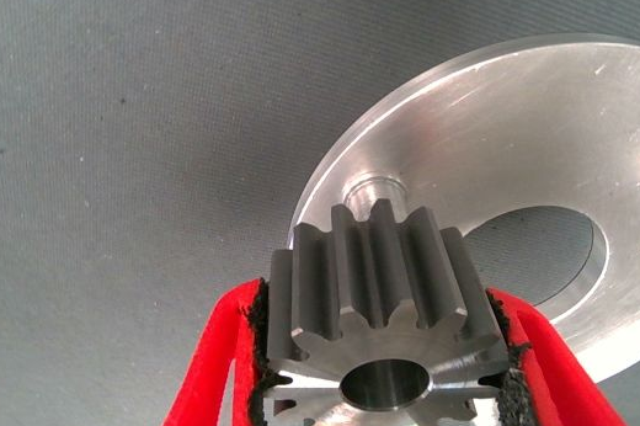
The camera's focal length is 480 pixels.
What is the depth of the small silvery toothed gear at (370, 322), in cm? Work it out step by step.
Actual size ≈ 3.6 cm
Edges: (270, 322), (495, 322)
Size in pixels = 495 − 270 = 225 px
Depth = focal length × actual size ÷ size in pixels = 480 × 3.6 ÷ 225 = 7.7 cm
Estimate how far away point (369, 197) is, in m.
0.113
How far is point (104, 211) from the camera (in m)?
0.124
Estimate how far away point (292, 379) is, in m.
0.079
